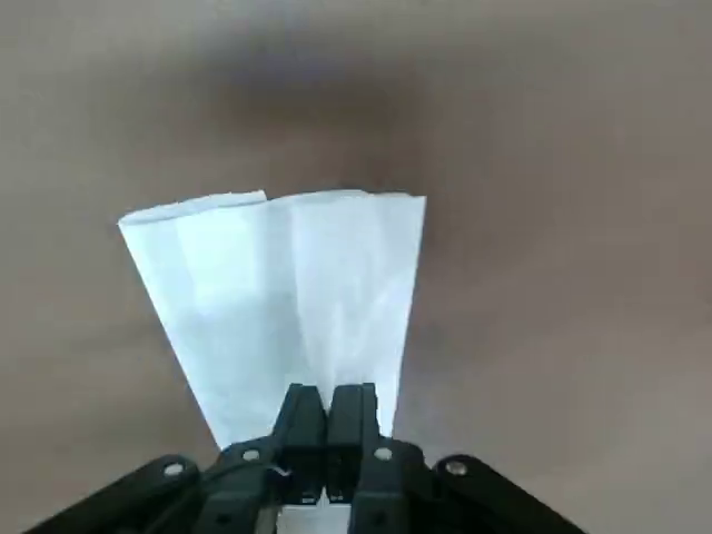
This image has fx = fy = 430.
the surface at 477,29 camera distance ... 132 millimetres
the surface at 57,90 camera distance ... 131 millimetres
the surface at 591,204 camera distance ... 162 millimetres
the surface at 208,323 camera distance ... 171 millimetres
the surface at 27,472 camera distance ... 204 millimetres
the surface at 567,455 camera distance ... 228 millimetres
